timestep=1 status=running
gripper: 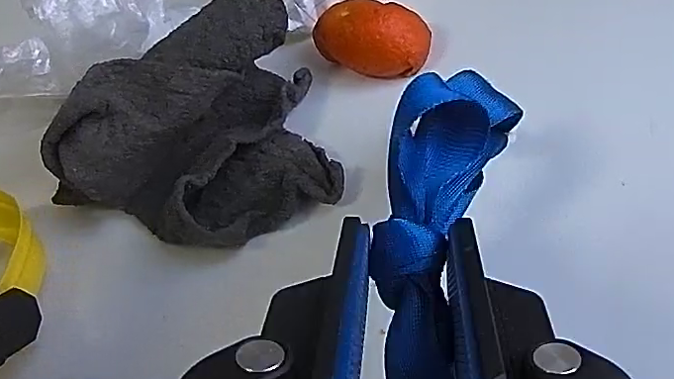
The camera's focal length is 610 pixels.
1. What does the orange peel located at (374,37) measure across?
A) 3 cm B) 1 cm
A
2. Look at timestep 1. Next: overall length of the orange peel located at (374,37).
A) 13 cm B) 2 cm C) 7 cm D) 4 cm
D
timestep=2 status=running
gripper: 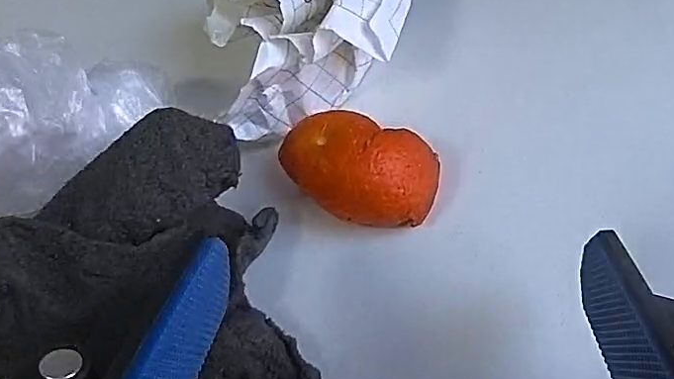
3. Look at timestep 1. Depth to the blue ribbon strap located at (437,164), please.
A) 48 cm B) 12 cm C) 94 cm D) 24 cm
B
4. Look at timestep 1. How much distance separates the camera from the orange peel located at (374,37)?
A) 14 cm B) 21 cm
B
